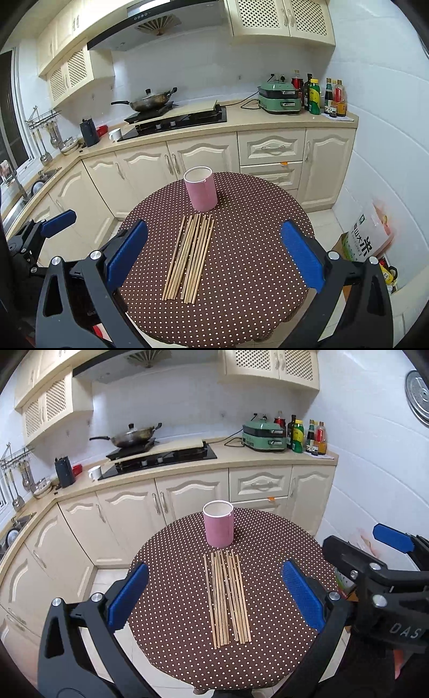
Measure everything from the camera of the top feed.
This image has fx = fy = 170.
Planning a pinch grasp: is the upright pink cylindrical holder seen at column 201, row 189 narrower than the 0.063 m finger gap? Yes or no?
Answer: no
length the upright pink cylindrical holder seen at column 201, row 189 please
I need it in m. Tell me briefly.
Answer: Maybe 0.138 m.
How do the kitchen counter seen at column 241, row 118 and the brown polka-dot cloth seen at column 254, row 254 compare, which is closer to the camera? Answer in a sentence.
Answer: The closer one is the brown polka-dot cloth.
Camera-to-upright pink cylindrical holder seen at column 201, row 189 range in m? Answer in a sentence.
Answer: The depth is 0.435 m.
